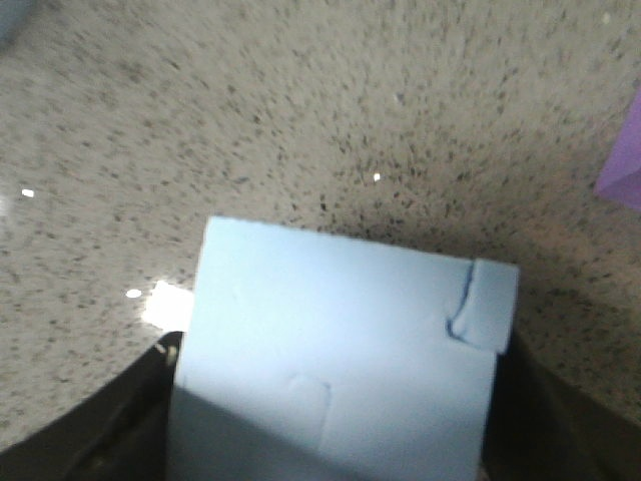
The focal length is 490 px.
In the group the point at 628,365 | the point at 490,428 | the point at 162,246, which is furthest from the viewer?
the point at 162,246

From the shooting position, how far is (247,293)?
86 mm

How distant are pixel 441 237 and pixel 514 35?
8.1cm

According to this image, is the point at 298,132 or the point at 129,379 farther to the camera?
the point at 298,132

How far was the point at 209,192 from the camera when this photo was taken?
0.198 m

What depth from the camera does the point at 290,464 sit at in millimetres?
80

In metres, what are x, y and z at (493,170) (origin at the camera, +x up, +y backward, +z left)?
(0.021, -0.182, -0.064)

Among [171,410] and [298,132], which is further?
[298,132]

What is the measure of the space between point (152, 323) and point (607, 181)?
0.171 m

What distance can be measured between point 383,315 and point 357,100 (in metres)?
0.129

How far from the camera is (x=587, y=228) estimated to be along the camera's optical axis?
0.174 m

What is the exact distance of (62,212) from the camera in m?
0.207

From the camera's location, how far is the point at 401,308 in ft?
0.267

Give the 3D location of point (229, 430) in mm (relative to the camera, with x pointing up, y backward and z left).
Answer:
(-33, -82, 14)

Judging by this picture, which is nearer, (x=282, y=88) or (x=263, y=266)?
(x=263, y=266)

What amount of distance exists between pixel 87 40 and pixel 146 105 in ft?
0.136

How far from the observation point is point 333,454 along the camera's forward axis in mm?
80

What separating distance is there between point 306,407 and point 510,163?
13.4cm

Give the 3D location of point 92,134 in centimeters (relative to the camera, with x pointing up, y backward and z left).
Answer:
(4.0, -20.9, 9.5)

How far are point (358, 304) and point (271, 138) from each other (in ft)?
0.416

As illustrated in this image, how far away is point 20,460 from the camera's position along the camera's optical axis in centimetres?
6.3

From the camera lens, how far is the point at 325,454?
8.0 cm

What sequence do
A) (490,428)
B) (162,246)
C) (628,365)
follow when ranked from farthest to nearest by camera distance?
(162,246) → (628,365) → (490,428)
